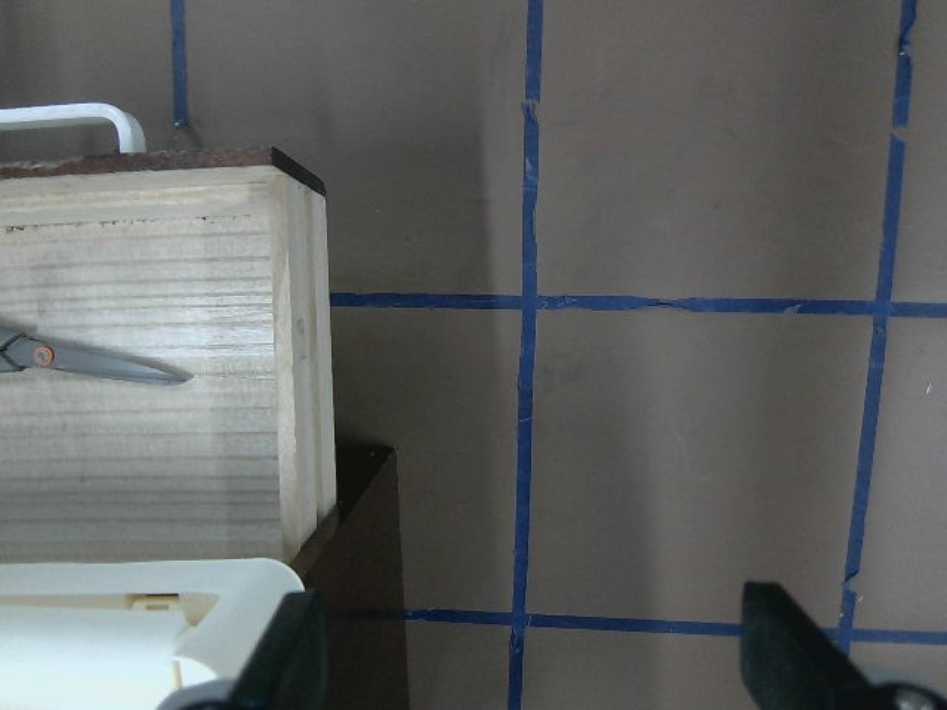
**Question:** Camera view: the scissors left or right of the gripper?
**Answer:** left

**Question:** The scissors — how far ahead of the fingertips along the approach axis (centimeters)? Digits only.
**Answer:** 23.1

